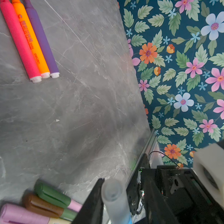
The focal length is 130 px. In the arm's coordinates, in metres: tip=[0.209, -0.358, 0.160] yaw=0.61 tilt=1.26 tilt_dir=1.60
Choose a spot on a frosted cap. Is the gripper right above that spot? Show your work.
Frosted cap: pixel (112, 194)
Going straight down, the gripper lands at: (124, 185)
Error right in the picture ≈ -0.018 m
Error up in the picture ≈ -0.003 m
Picture right, in the arm's axes = (cos(yaw), sin(yaw)) = (cos(0.61), sin(0.61)) = (0.820, 0.573)
Picture up, in the arm's axes = (-sin(yaw), cos(yaw)) = (-0.573, 0.820)
Move = error right * picture right + error up * picture up = -0.018 * (0.820, 0.573) + (-0.003) * (-0.573, 0.820) = (-0.013, -0.013) m
New position = tip + move = (0.209, -0.358) + (-0.013, -0.013) = (0.196, -0.371) m
Distance to move = sqrt((-0.013)^2 + (-0.013)^2) = 0.018 m
Lined up (within 0.02 m)? 0.018 < 0.02, so yes
